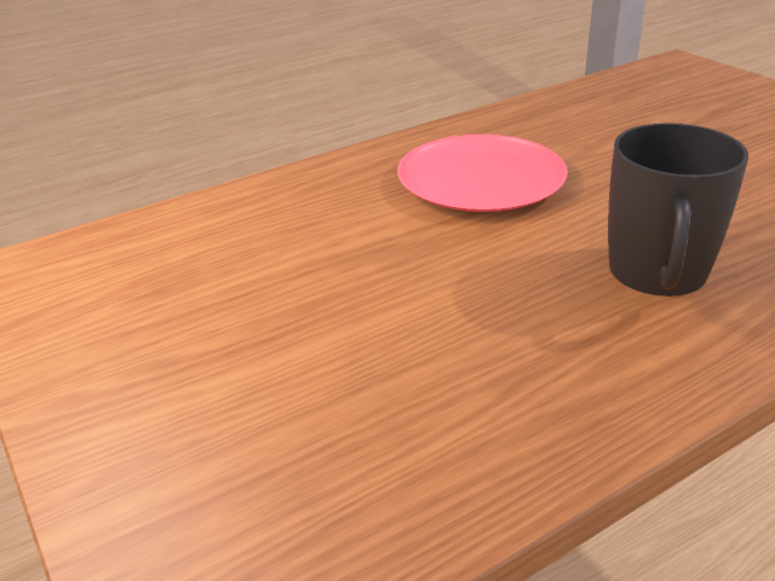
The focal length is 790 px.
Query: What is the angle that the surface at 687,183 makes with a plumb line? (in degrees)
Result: 2 deg
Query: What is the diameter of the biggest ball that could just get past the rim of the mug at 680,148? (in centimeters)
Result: 8.9 cm
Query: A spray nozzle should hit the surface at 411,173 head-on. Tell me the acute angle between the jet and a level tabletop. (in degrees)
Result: 62 deg
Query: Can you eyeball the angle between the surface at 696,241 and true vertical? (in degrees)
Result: 5 deg
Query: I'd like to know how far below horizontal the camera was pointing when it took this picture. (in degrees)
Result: 35 deg
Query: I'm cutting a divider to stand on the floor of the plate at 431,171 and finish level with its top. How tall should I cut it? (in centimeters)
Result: 1.1 cm
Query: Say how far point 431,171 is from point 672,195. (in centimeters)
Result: 29.6 cm
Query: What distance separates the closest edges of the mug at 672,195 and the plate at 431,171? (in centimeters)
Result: 8.6 cm
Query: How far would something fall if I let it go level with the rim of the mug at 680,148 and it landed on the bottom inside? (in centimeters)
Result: 10.5 cm
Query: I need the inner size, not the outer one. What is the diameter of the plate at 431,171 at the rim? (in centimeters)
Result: 16.1 cm
